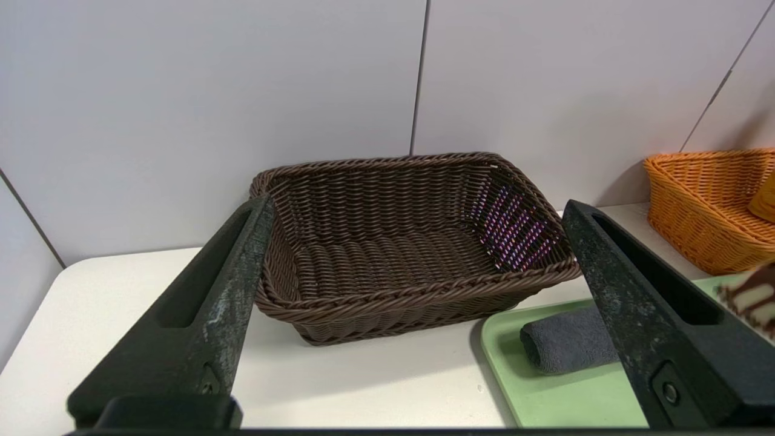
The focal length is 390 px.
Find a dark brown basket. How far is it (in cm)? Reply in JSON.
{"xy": [418, 241], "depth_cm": 48.3}
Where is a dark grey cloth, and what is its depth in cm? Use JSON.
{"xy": [566, 340], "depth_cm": 34.2}
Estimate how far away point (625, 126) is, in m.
0.501
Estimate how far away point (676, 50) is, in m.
0.445
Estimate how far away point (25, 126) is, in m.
0.345
